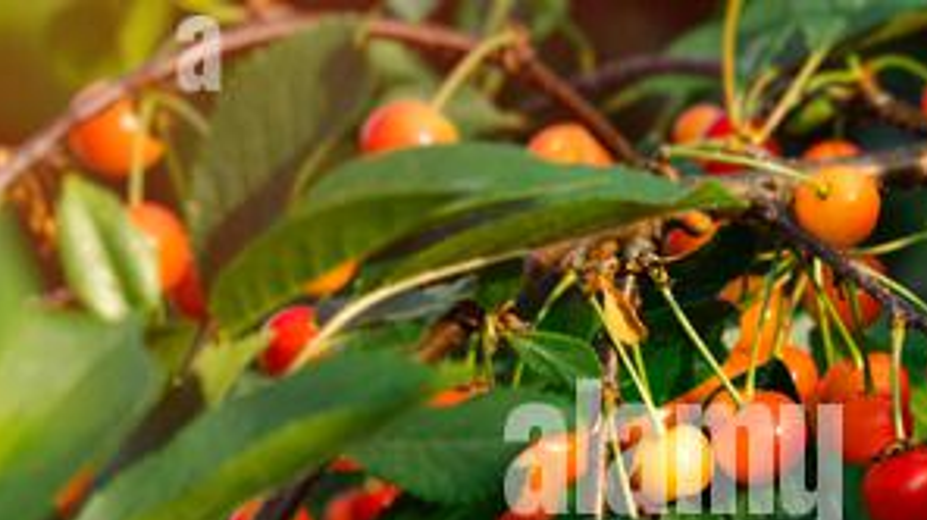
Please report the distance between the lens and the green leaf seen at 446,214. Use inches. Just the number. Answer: 18.3
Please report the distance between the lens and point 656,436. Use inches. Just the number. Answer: 21.1
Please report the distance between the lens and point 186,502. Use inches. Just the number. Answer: 16.7
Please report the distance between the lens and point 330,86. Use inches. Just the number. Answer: 23.3
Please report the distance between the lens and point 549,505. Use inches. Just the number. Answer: 20.7
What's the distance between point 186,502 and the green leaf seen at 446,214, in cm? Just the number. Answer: 6.8
